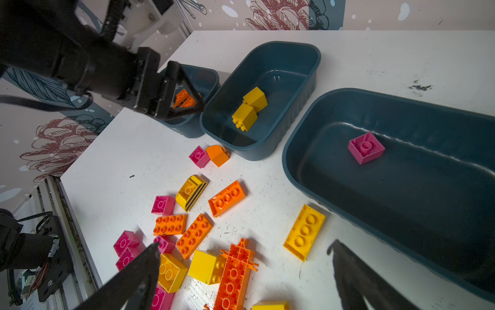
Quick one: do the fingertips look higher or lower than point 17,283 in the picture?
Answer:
higher
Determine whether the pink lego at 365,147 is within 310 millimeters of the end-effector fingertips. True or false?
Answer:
true
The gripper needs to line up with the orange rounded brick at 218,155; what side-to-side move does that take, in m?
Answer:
left 0.051 meters
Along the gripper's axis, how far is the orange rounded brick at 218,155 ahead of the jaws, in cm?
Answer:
approx. 23.5 centimeters
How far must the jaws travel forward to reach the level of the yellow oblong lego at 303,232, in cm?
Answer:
approx. 10.5 centimeters
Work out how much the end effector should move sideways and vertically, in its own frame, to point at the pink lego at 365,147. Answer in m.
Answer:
right 0.178 meters and down 0.023 meters
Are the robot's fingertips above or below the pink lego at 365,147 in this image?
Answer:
below
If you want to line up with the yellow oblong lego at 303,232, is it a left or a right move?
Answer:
right
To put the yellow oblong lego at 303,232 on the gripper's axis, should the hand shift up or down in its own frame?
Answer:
down
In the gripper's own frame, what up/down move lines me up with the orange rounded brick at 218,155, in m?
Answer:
down 0.070 meters
